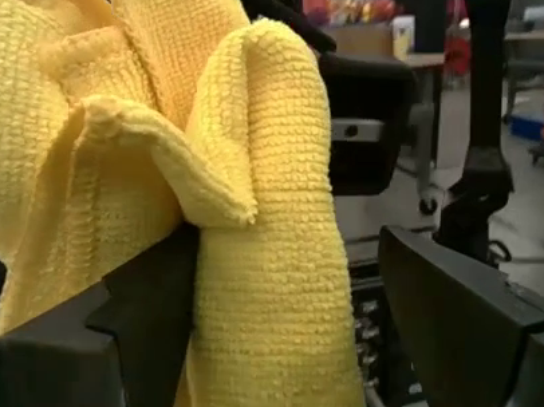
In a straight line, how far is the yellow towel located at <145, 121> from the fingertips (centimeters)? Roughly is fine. 5 cm.
